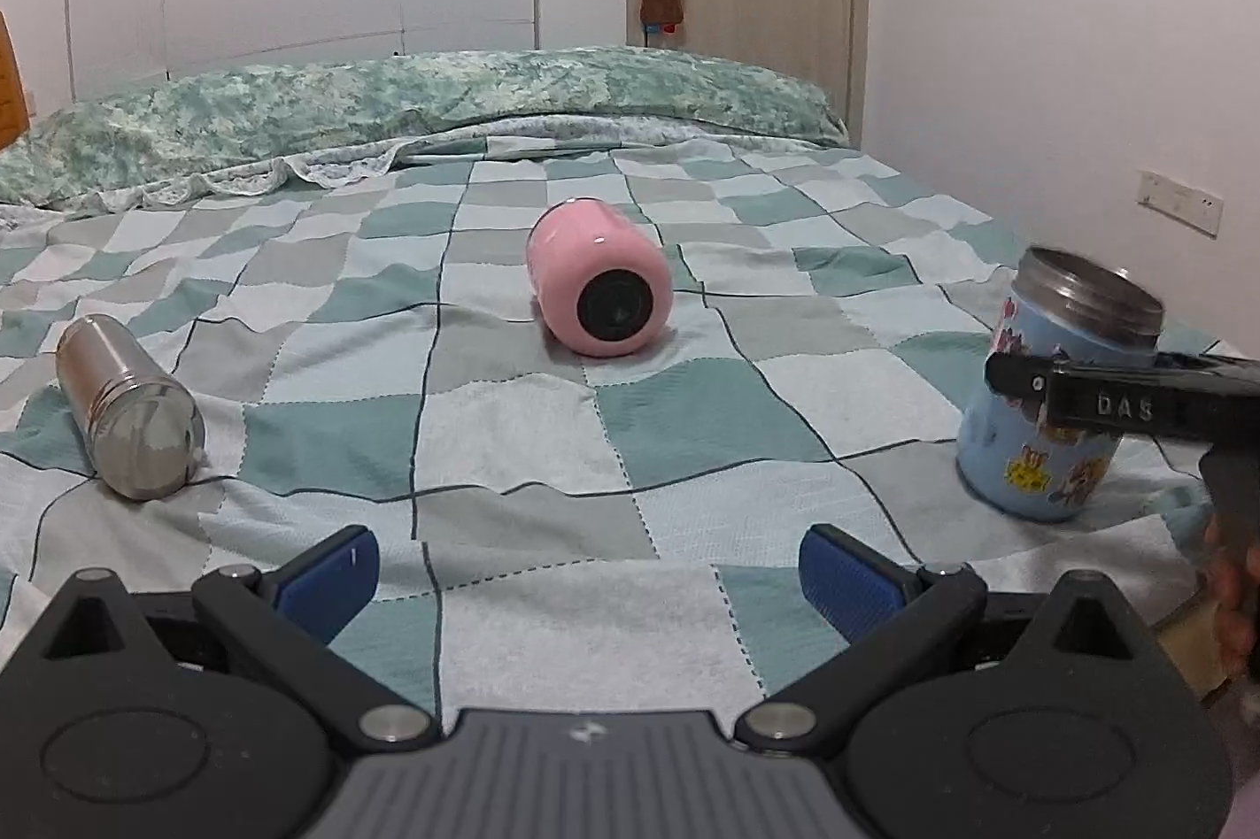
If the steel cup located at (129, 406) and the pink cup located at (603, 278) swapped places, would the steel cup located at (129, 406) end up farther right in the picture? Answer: yes
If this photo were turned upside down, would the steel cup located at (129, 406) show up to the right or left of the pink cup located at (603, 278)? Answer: right
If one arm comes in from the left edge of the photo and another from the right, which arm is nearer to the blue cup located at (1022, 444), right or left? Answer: right
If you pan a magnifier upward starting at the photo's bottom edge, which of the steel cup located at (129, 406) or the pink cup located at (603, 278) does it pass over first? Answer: the steel cup
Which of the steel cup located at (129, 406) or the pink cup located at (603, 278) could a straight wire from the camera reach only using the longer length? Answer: the pink cup
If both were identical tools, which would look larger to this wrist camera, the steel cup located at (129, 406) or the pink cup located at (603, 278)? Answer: the steel cup
